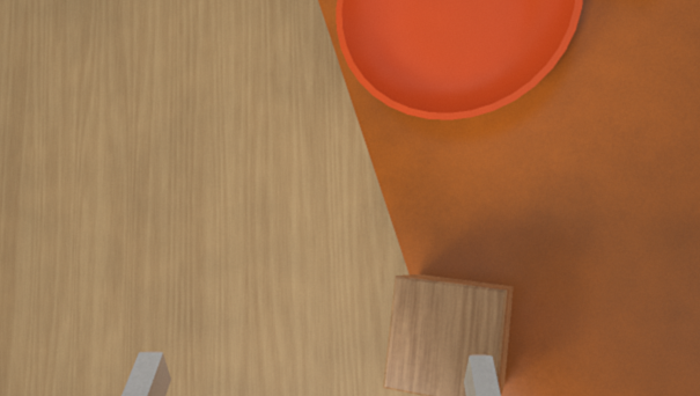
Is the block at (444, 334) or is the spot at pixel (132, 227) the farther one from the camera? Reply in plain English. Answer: The spot at pixel (132, 227).
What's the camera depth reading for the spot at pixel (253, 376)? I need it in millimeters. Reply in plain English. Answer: It's about 277 mm away.
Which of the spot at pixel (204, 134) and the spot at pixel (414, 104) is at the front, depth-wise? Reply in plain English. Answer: That would be the spot at pixel (414, 104).
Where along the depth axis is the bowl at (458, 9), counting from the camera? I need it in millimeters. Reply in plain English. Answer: Its depth is about 259 mm.
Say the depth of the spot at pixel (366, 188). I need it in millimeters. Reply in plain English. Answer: I'd say 269 mm.
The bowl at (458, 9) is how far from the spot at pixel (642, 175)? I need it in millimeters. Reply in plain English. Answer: Approximately 111 mm.
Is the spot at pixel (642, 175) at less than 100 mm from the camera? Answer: no
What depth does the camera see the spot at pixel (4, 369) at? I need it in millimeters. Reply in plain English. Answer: Close to 330 mm.
